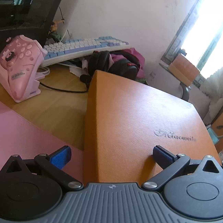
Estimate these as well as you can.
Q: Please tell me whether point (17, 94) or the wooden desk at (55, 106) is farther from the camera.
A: The wooden desk at (55, 106) is the more distant one.
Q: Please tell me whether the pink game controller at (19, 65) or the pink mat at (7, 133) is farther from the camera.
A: The pink game controller is the more distant one.
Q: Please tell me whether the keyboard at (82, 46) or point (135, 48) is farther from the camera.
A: Point (135, 48) is the more distant one.
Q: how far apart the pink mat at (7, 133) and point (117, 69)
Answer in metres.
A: I'd say 0.308 m.
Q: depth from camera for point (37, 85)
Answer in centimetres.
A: Roughly 22.5 cm from the viewpoint.
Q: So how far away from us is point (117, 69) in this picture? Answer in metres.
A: 0.348 m or so.
